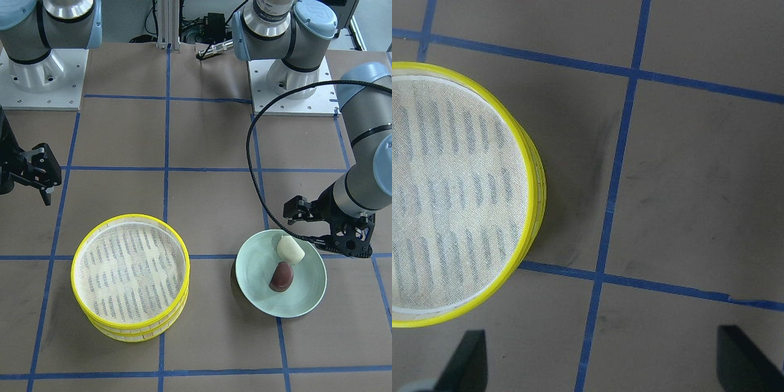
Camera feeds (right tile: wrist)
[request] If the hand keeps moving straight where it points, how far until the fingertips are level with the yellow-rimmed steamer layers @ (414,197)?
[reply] Still 7.4 in.
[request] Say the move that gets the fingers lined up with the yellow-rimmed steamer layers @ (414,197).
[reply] Just 6.1 in to the left and 1.6 in up.
